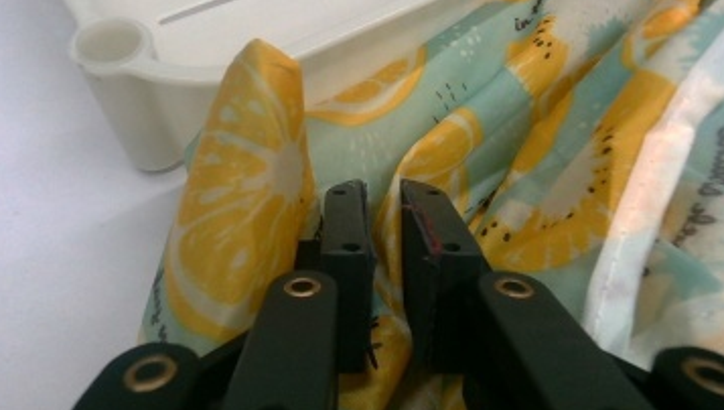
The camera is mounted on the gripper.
the surface at (390, 342) distance from lens = 8 centimeters
the surface at (406, 143) → the surface at (65, 141) length = 9 centimeters
the surface at (526, 90) depth estimate = 10 centimeters
depth offset the surface at (65, 319) relative to the surface at (554, 404) = 5 centimeters
the surface at (406, 143) vs the surface at (374, 360) farther = the surface at (406, 143)
the surface at (65, 141) depth from viewpoint = 12 centimeters
